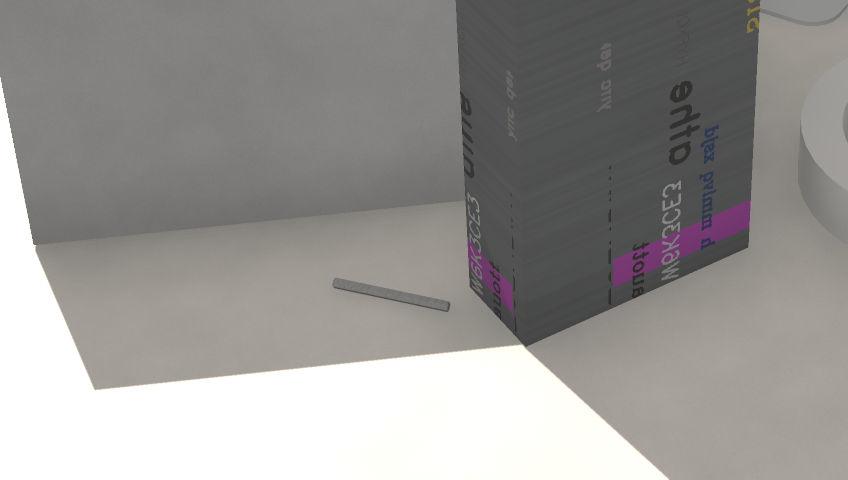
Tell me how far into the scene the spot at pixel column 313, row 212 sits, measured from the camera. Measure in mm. 912 millimetres
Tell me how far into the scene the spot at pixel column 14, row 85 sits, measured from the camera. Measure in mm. 862 millimetres
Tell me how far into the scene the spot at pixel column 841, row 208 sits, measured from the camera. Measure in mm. 883 millimetres
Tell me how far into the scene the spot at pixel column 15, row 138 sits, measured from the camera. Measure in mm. 876 millimetres
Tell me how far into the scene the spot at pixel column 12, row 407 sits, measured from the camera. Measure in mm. 849 millimetres
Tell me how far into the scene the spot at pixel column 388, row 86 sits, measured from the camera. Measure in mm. 878 millimetres
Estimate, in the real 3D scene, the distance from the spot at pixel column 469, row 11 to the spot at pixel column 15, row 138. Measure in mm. 180 millimetres
